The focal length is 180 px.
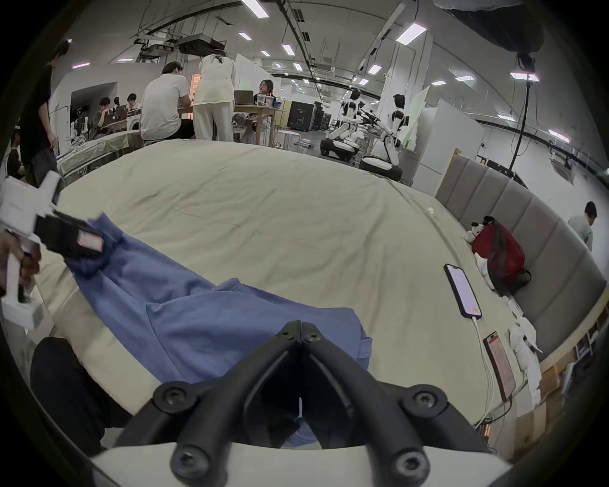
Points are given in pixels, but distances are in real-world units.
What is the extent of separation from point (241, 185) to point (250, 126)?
2.210m

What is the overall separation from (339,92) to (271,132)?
5.676 metres

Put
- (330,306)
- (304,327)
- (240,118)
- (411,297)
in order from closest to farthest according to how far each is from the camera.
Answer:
(304,327)
(330,306)
(411,297)
(240,118)

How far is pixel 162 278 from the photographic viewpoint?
159 mm

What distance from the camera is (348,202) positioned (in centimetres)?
52.9

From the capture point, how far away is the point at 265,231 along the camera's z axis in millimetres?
335

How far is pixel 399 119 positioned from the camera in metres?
2.011

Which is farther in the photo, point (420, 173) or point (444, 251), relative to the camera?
point (420, 173)

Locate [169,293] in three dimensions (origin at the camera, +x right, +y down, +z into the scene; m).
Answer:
(-0.143, 0.053, 0.152)

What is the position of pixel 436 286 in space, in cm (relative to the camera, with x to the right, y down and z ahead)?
(28.1, 9.2, 31.3)

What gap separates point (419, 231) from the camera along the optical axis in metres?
0.490

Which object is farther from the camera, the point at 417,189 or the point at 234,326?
the point at 417,189

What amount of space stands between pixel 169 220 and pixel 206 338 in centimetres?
28.6

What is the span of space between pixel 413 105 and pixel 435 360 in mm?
4106

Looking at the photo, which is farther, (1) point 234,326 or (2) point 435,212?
(2) point 435,212

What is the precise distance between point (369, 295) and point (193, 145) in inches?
44.08

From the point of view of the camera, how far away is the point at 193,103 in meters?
1.008

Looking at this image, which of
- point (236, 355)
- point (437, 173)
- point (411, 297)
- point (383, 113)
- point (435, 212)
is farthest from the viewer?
point (383, 113)

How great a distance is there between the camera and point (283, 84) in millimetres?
5301

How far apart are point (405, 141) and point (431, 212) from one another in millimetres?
2925

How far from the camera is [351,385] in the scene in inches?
2.00

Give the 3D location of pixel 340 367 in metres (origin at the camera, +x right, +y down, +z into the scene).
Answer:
(0.014, 0.050, 0.060)

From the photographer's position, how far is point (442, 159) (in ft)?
7.176
